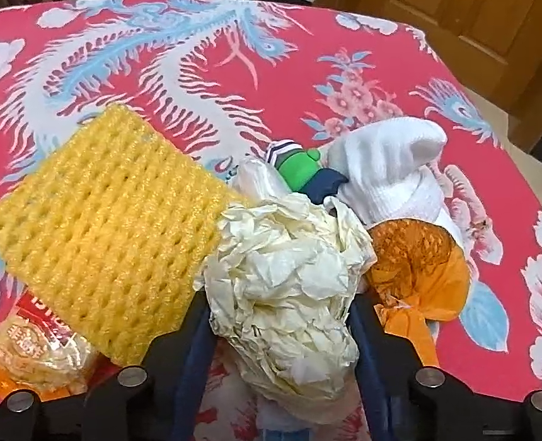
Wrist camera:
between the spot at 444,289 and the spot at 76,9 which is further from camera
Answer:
the spot at 76,9
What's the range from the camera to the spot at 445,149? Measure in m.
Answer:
approximately 0.244 metres
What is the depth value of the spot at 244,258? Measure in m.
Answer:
approximately 0.100 metres
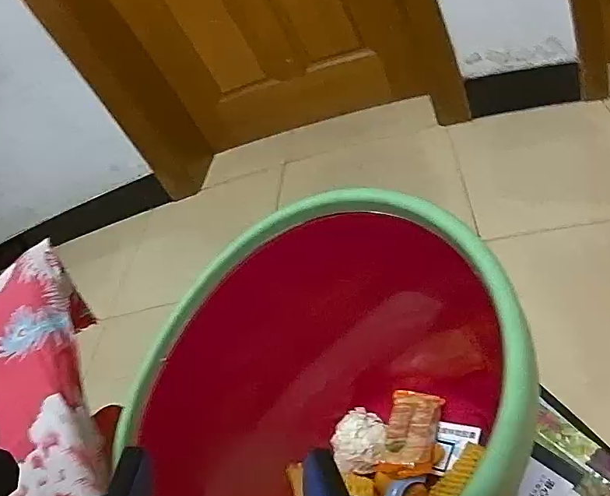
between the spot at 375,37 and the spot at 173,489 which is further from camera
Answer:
the spot at 375,37
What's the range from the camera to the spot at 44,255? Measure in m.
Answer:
approximately 0.438 metres
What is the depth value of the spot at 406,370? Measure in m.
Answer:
approximately 0.411 metres
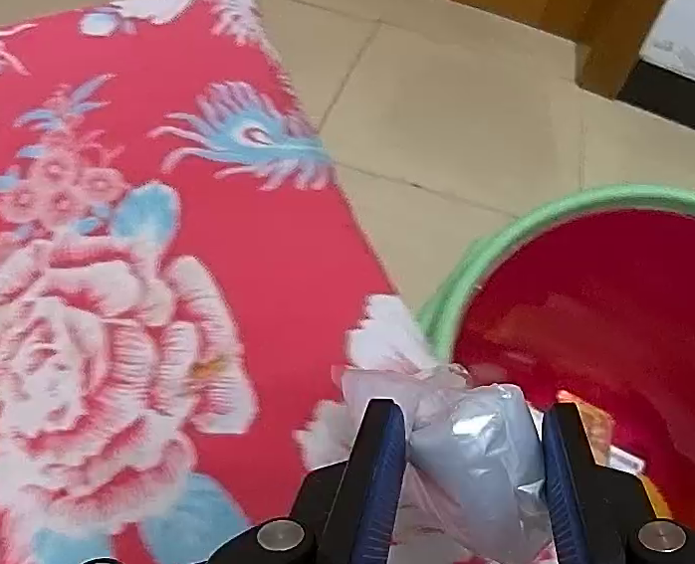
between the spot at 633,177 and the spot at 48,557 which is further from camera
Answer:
the spot at 633,177
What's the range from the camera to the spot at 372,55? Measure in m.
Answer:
approximately 1.269 metres
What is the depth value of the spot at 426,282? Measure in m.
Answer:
approximately 0.945 metres
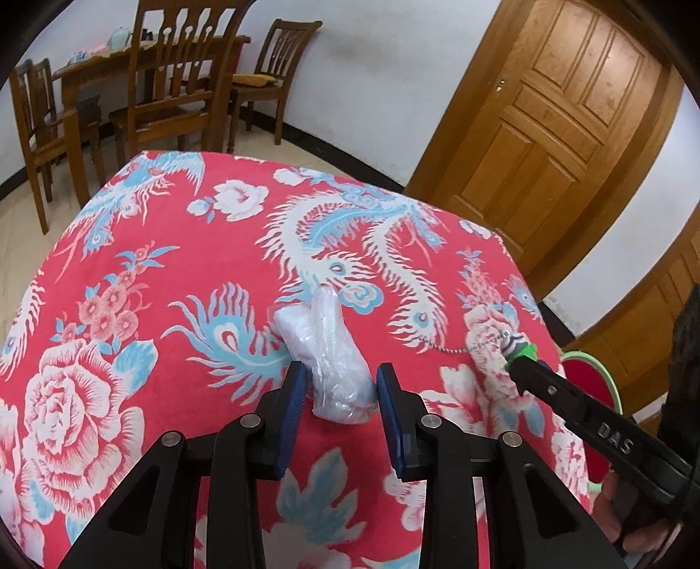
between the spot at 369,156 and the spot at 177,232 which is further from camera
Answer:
the spot at 369,156
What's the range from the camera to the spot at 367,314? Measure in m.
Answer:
approximately 0.208 metres
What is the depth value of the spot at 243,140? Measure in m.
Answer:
approximately 1.515 metres
